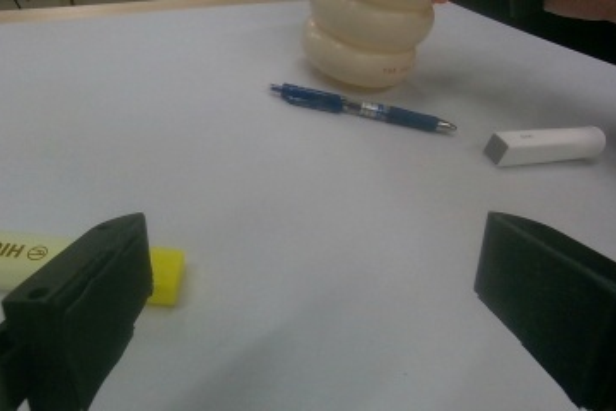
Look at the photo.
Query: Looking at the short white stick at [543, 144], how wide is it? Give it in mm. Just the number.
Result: 25
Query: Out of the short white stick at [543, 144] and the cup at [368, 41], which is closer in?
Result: short white stick
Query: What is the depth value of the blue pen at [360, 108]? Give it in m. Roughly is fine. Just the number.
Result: 0.28
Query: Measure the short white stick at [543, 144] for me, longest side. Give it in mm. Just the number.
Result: 92
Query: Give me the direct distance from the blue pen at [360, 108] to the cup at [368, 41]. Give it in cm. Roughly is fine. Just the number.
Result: 6
